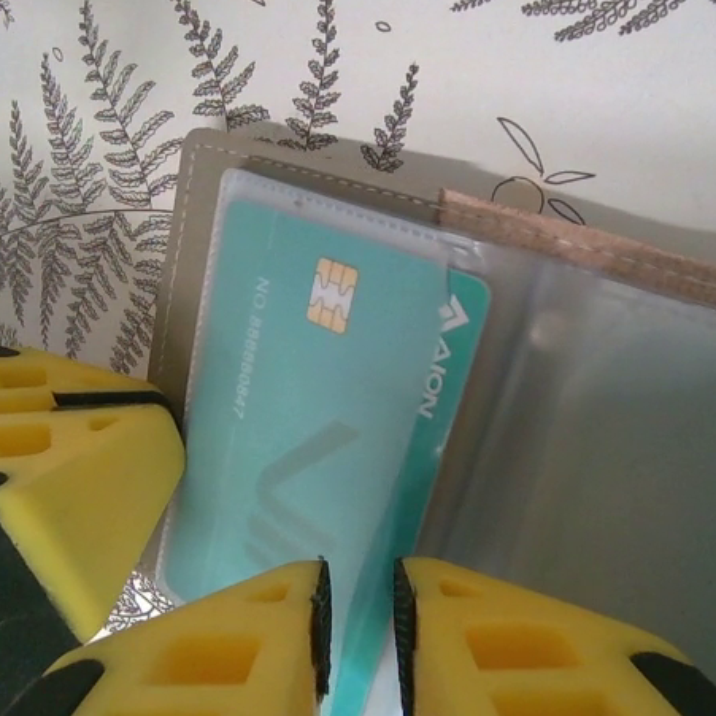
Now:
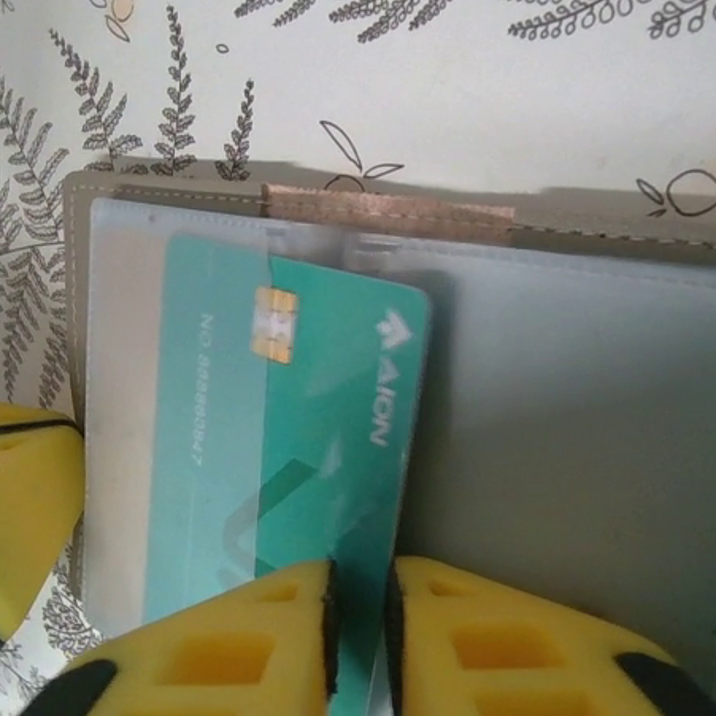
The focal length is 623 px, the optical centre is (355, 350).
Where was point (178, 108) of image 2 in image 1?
[320, 84]
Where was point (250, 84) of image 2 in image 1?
[413, 69]
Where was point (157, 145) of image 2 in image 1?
[289, 120]
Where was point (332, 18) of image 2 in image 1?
[525, 10]
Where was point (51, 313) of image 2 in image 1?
[133, 283]
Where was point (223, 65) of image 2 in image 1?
[381, 45]
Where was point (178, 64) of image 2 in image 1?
[325, 36]
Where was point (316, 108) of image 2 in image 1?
[494, 103]
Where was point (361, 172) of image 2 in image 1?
[541, 176]
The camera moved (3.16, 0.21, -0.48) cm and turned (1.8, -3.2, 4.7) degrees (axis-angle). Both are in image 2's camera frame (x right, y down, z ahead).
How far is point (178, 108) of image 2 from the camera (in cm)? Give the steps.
Match in image 1: (320, 84)
Lens distortion: small
Corrected for the turn = (320, 84) rotated by (-1.8, 3.2, -4.7) degrees = (334, 110)
Parallax in x = 334 - 178 = 156 px
Pixels from centre = 334 - 355 = -21 px
Depth = (focal length * move right - pixels from centre * move ahead) / parallax = (623 * 3.16 - (-21) * (-0.48)) / 156 = (1968.68 - 10.08) / 156 = 1958.6 / 156 = 12.6 cm
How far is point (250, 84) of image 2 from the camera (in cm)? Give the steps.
Match in image 1: (413, 69)
Lens distortion: small
Corrected for the turn = (413, 69) rotated by (-1.8, 3.2, -4.7) degrees = (425, 86)
Parallax in x = 425 - 250 = 175 px
Pixels from centre = 425 - 355 = 70 px
Depth = (focal length * move right - pixels from centre * move ahead) / parallax = (623 * 3.16 - 70 * (-0.48)) / 175 = (1968.68 - (-33.6)) / 175 = 2002.28 / 175 = 11.4 cm
